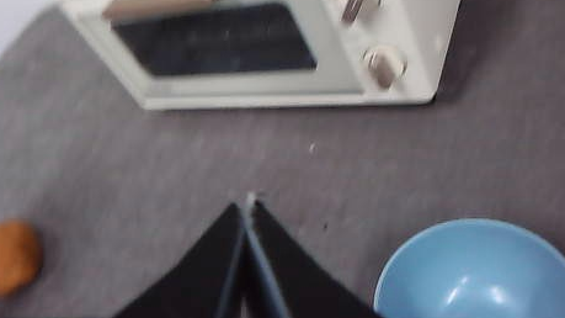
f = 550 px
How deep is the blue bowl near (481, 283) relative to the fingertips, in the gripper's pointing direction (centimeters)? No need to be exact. 20 cm.
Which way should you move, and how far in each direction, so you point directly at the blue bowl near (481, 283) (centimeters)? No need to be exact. Right by 16 cm and down by 18 cm.
